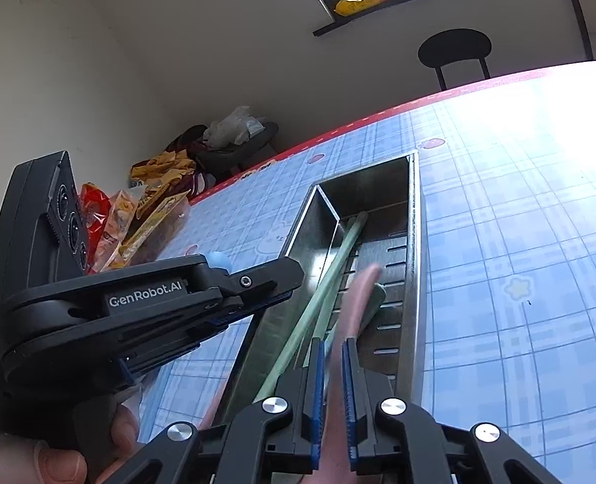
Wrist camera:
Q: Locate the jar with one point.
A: no jar in this image
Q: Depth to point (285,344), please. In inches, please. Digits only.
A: 7
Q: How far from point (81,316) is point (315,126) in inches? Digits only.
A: 49
